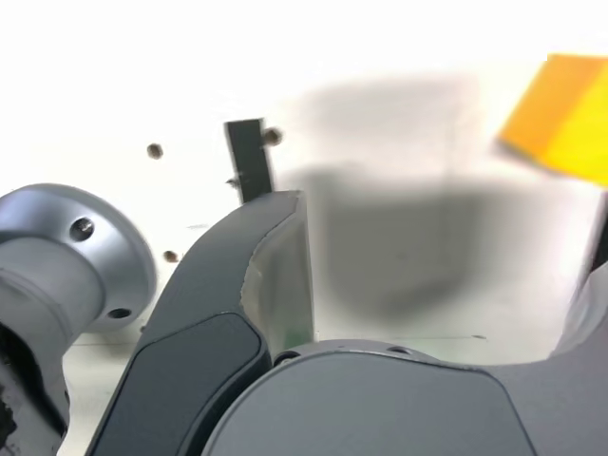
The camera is one hundred eighty-six millimetres above the table.
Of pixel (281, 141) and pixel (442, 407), pixel (442, 407) is higher.
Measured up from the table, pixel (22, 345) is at seventy-nine millimetres.
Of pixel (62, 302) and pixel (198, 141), pixel (62, 302) is higher.
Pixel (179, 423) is one hundred fifty-two millimetres above the table.
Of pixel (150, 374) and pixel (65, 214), pixel (65, 214) is lower.
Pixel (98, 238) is sixteen millimetres above the table.
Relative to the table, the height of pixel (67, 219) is sixteen millimetres.
